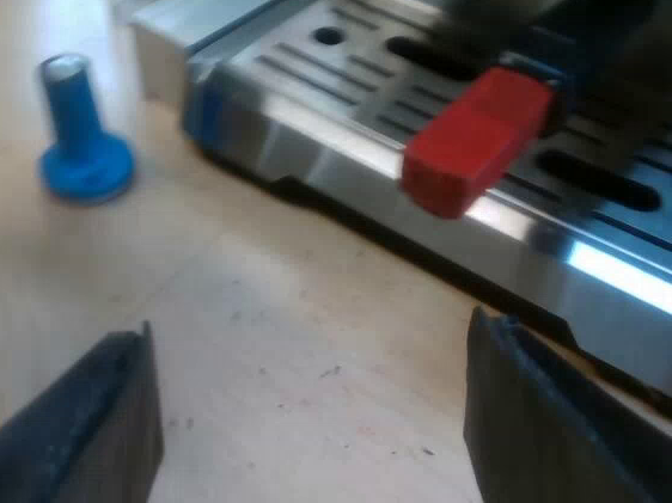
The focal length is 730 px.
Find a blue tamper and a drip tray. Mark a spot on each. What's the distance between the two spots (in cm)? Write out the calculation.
Blue tamper: at (81, 133), depth ≈ 38.2 cm
Drip tray: at (371, 85), depth ≈ 37.7 cm
Gap in the image plane ≈ 15.2 cm
Depth gap = 38.2 − 37.7 = 0.5 cm
Total distance = √(gap in the image plane² + depth gap²) = √(15.2² + 0.5²) = 15.2 cm
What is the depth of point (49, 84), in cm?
36.2
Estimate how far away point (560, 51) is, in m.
0.216
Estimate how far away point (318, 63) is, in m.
0.391
